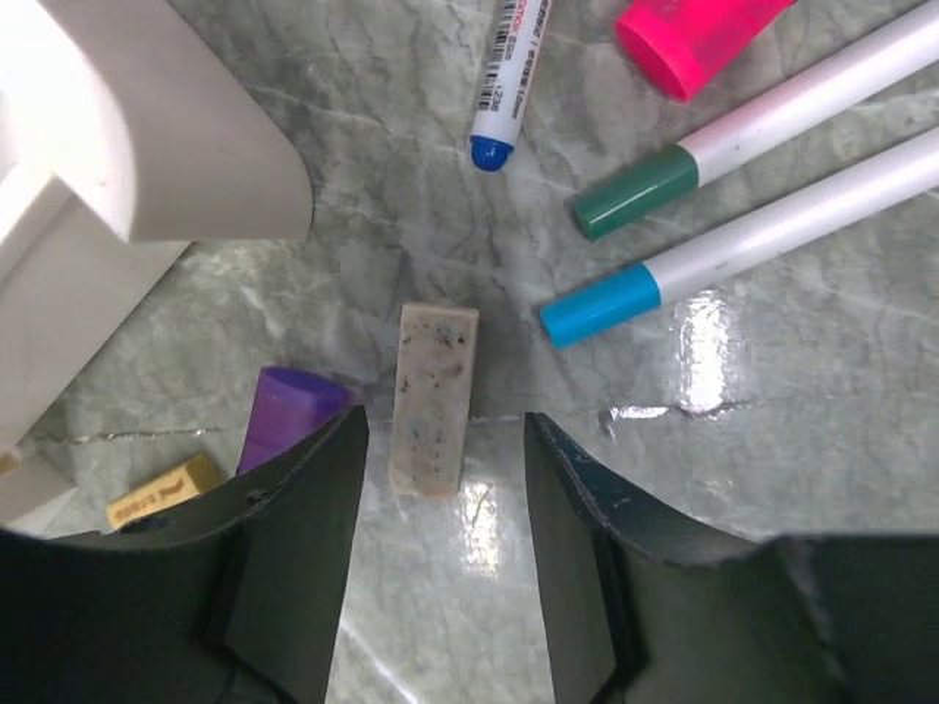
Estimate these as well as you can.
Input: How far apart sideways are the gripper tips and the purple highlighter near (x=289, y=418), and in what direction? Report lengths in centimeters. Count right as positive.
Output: -4.3
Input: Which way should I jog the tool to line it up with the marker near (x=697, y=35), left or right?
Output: right
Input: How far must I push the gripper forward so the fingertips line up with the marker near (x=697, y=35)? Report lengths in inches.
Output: 2.3
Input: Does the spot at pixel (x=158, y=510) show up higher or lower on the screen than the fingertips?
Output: lower
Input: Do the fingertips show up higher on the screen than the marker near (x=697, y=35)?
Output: no
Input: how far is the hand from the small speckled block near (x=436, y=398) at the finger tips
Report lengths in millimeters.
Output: 10
